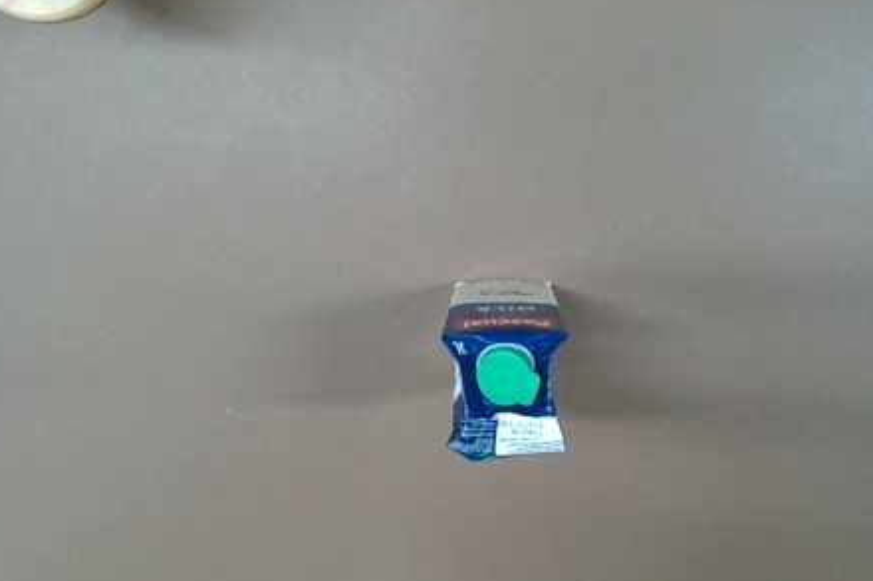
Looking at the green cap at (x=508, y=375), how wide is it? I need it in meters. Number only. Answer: 0.033
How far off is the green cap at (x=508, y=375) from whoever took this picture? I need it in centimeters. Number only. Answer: 41.9
